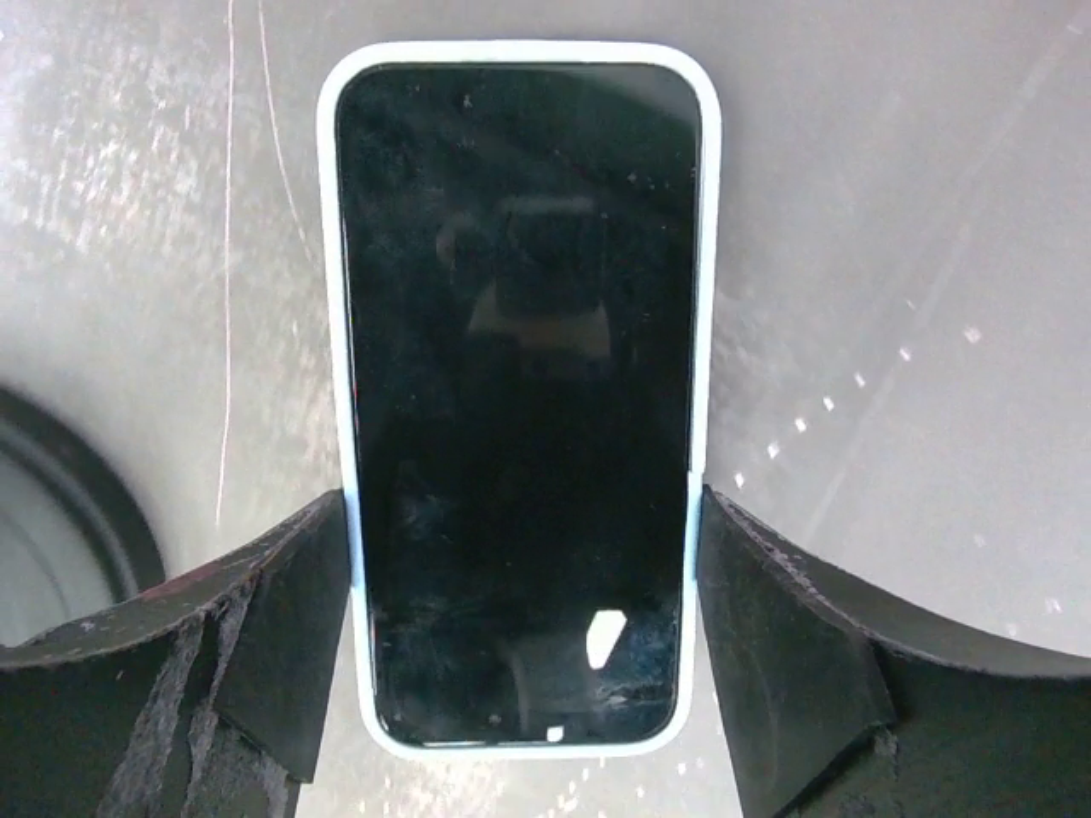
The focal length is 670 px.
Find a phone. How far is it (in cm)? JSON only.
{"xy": [520, 191], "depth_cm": 12.7}
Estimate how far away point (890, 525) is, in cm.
17.2
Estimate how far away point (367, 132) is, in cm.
12.4
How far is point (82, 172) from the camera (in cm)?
13.8
